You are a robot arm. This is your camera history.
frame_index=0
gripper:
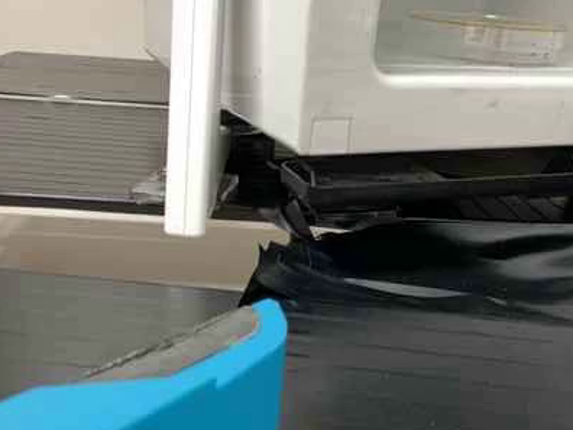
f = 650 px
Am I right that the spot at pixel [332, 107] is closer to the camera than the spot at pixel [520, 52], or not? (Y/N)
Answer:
Y
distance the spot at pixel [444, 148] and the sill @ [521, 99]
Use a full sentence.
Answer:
As the crow flies, the spot at pixel [444, 148] to the sill @ [521, 99] is 1.9 inches.
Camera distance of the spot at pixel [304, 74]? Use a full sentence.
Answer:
The distance between the camera and the spot at pixel [304, 74] comes out to 10.8 inches.
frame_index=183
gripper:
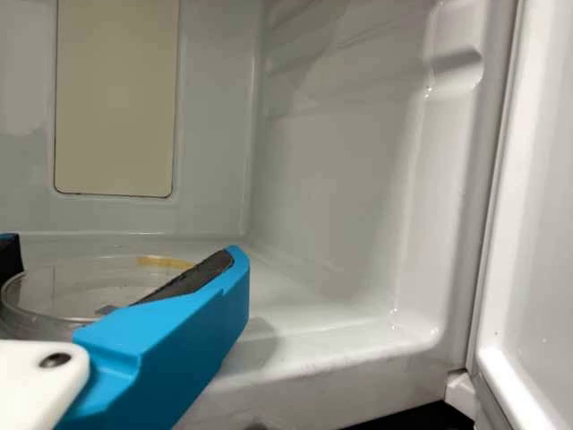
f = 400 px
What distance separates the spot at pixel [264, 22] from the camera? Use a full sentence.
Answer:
From the viewpoint of this photo, the spot at pixel [264, 22] is 13.7 inches away.
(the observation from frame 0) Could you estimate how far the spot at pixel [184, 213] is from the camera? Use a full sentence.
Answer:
The distance between the camera and the spot at pixel [184, 213] comes out to 11.4 inches.
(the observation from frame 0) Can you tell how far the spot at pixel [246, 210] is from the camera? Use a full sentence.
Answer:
Along the camera's viewing axis, the spot at pixel [246, 210] is 14.3 inches out.
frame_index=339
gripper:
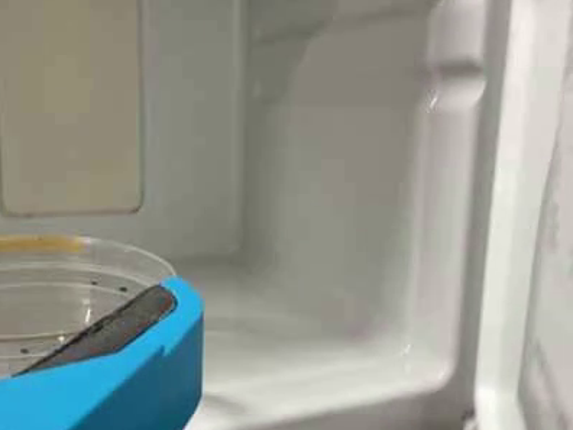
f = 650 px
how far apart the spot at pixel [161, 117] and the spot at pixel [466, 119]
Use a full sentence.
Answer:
Between the spot at pixel [161, 117] and the spot at pixel [466, 119], the distance is 10.3 inches.
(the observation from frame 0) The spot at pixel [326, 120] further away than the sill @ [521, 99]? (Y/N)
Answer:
N
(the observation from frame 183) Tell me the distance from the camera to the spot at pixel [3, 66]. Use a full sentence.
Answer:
In camera coordinates, the spot at pixel [3, 66] has a depth of 11.4 inches.
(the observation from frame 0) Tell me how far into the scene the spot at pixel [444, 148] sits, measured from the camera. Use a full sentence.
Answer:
Looking through the camera, the spot at pixel [444, 148] is about 12.6 inches away.
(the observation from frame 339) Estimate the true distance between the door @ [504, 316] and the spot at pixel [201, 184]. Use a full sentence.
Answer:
The Euclidean distance from the door @ [504, 316] to the spot at pixel [201, 184] measures 11.3 inches.
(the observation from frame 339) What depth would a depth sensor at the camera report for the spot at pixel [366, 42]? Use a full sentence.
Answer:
The spot at pixel [366, 42] has a depth from the camera of 13.7 inches.
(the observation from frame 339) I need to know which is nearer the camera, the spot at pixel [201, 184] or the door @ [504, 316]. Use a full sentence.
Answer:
Of the two, the spot at pixel [201, 184] and the door @ [504, 316], the one nearest the camera is the door @ [504, 316].
